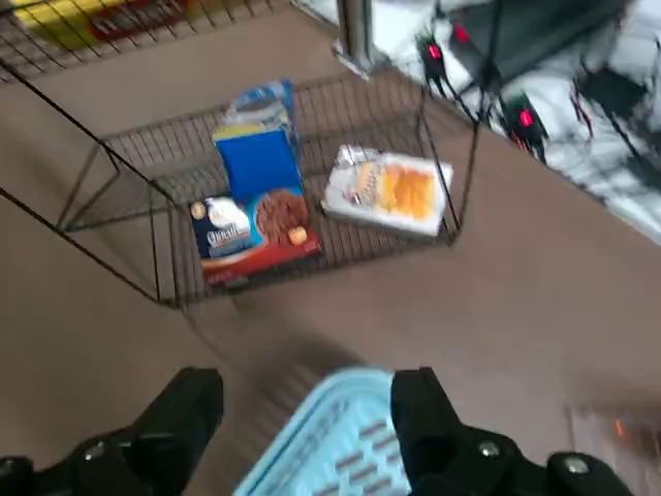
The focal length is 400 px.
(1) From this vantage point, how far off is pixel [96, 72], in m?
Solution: 0.714 meters
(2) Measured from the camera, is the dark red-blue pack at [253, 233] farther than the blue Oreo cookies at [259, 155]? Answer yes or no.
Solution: yes
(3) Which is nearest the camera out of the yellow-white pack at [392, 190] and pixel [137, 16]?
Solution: pixel [137, 16]
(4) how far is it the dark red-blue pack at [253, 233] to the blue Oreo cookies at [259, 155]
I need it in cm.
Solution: 22.4 centimeters
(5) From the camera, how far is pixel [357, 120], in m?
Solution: 0.627 meters
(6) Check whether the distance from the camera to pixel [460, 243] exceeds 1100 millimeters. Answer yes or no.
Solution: no
